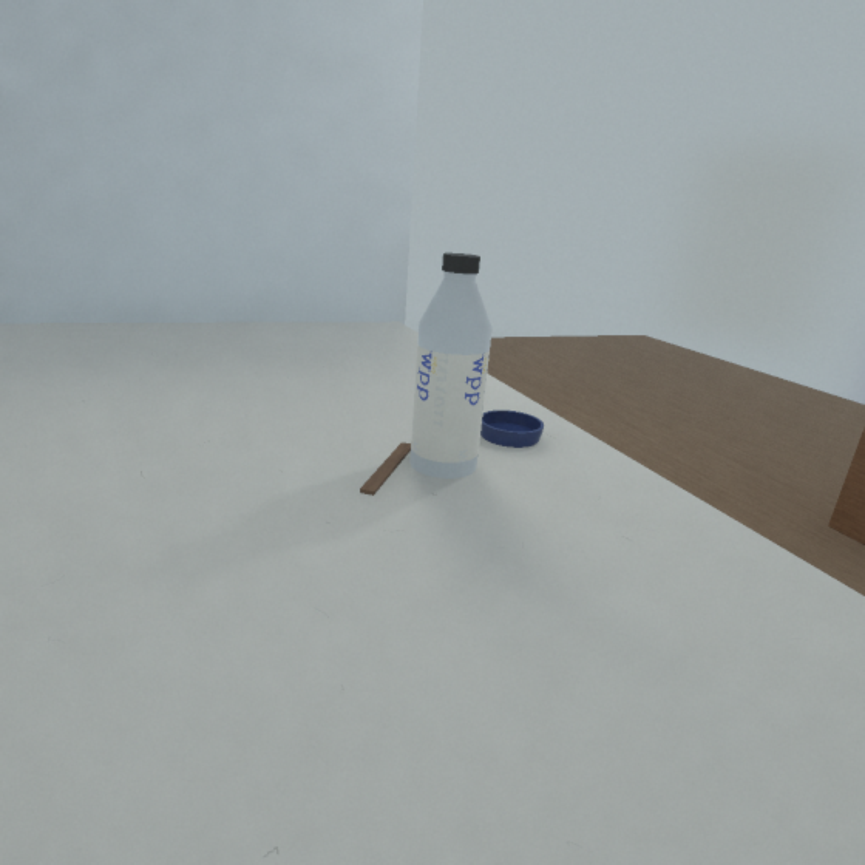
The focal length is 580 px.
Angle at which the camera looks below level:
21 deg
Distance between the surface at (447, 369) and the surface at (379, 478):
0.106 meters
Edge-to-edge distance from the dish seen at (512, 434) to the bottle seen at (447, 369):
0.044 meters
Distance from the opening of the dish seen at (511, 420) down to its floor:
0.013 meters
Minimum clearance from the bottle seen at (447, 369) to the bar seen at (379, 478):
0.006 meters
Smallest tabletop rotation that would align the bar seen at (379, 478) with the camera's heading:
14 deg
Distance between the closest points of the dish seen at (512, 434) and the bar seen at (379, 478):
0.077 meters
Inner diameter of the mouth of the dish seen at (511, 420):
0.061 meters
